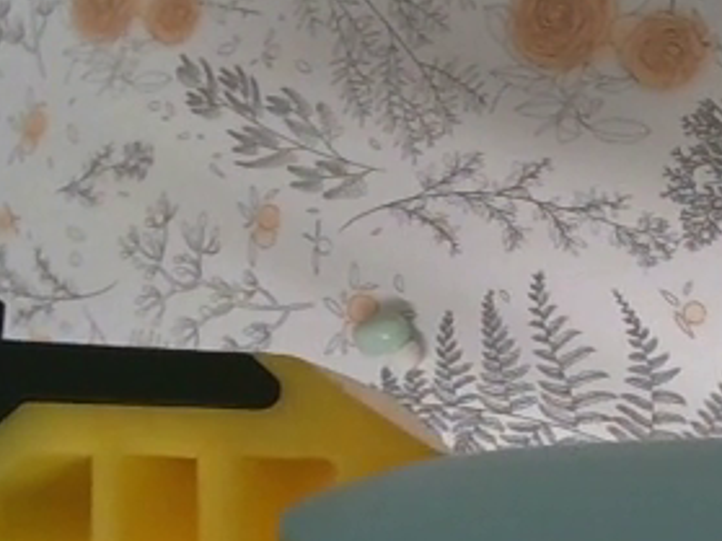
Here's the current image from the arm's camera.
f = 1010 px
Relative to the camera, the loose earbud located at column 384, row 324 sits at a depth of thirty-eight centimetres.
Relative to the camera, pixel column 353, row 487 sits at a depth of nine centimetres.
Relative to the camera, pixel column 218, row 203 sits at a depth of forty-three centimetres.
Relative to the camera, pixel column 492, row 537 sits at a depth of seven centimetres.
